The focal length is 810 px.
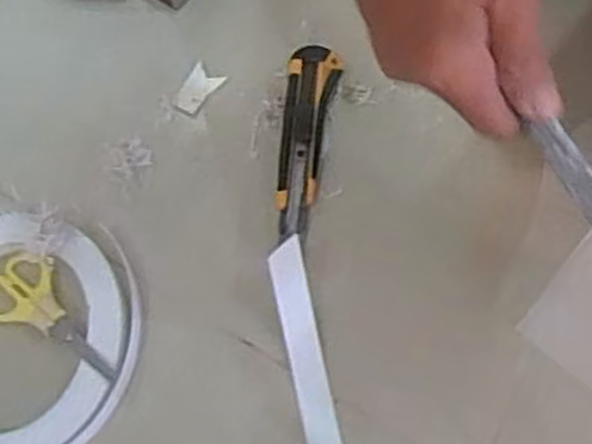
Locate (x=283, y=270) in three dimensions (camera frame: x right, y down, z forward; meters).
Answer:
(-0.008, 0.030, 0.530)

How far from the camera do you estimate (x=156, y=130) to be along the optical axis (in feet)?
2.02

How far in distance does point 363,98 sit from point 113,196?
203mm

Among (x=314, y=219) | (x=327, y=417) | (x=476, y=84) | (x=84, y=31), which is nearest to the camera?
(x=476, y=84)

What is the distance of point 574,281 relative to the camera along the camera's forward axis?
0.56 meters

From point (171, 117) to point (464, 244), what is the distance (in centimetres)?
24.2

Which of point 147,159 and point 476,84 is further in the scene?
point 147,159

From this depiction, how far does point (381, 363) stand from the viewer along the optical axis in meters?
0.57

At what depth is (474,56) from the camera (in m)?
0.32

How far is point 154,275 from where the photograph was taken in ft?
1.93

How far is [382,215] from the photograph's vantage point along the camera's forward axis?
601 millimetres

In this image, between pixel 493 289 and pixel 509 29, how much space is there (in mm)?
293

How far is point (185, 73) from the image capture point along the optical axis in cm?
63.1

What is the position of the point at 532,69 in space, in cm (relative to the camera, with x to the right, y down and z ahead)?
(9.7, -6.3, 32.5)

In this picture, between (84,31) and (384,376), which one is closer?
(384,376)

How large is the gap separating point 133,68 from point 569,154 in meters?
0.40

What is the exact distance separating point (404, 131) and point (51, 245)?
270 mm

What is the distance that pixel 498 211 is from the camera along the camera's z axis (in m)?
0.59

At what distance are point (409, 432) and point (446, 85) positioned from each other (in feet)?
1.01

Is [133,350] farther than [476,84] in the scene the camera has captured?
Yes

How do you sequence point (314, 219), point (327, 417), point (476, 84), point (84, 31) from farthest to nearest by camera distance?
point (84, 31), point (314, 219), point (327, 417), point (476, 84)

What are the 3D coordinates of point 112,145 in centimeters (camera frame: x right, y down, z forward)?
(-13.9, -6.0, 61.1)

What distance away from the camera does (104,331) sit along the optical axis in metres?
0.55
